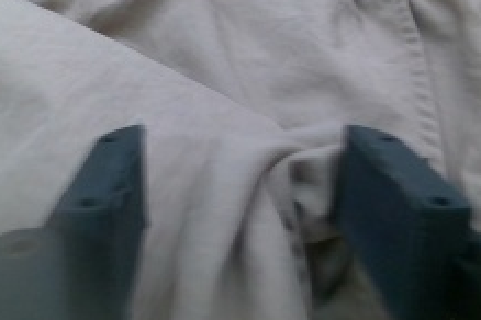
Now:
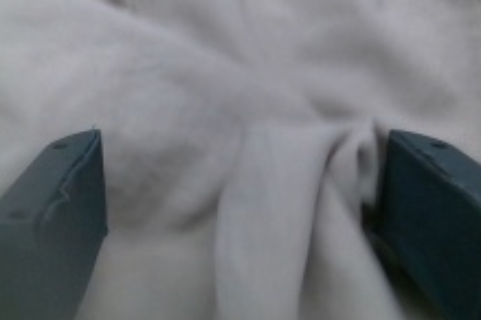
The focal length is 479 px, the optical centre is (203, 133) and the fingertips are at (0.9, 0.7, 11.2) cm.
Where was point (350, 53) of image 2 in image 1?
[313, 84]
